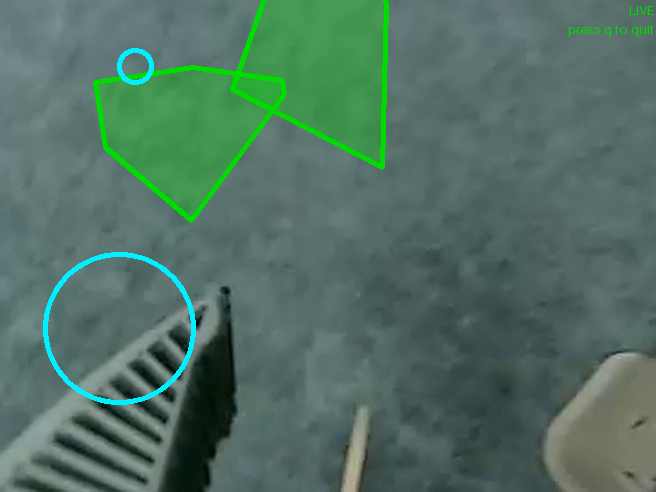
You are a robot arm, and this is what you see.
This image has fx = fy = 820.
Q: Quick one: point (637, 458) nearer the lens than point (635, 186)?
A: Yes.
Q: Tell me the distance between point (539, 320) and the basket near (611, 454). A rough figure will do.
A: It comes to 7cm.
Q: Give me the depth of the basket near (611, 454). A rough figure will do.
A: 31cm from the camera.
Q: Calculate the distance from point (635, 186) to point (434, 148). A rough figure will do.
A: approx 11cm
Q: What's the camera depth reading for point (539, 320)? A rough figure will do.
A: It's about 36cm away.
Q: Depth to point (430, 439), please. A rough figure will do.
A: The depth is 33cm.
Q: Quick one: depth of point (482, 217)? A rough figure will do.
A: It's roughly 35cm from the lens.
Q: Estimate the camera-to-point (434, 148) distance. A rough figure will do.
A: 35cm.
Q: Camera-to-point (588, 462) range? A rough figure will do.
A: Depth: 32cm.
